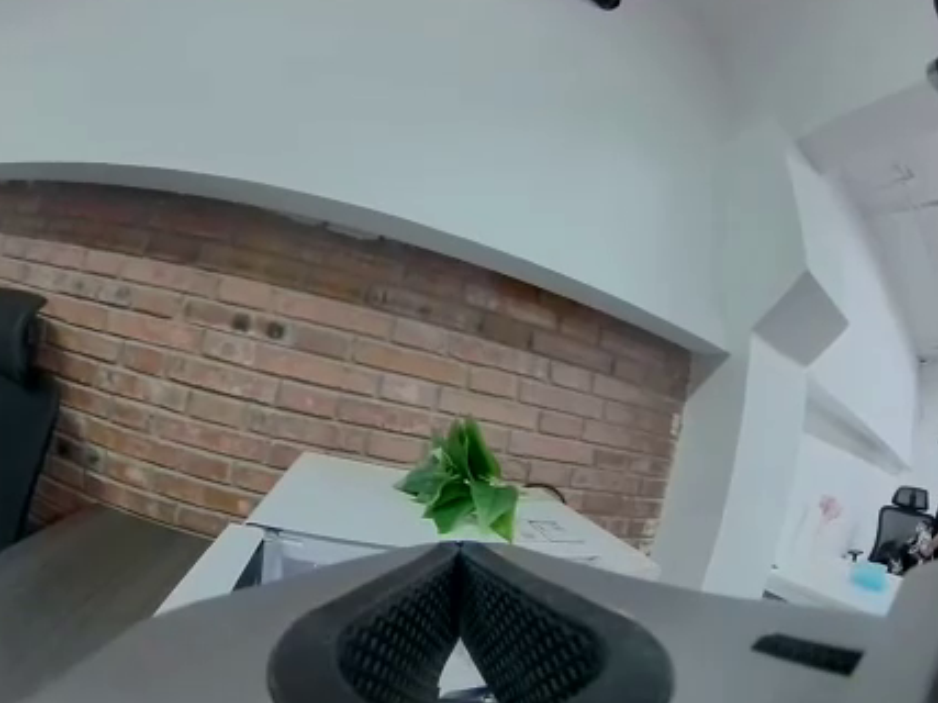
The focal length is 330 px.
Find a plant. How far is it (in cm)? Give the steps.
Position in the image: (455, 480)
Edges: (430, 449), (513, 536)
Size in the image = sqrt((513 - 430)^2 + (536 - 449)^2) = 120 px
Actual size ≈ 14.1 cm
Depth = focal length * actual size / size in the image = 330 * 14.1 / 120 = 38.8 cm
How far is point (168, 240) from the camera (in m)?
0.527
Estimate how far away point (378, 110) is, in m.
0.485
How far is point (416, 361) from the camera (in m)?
0.665
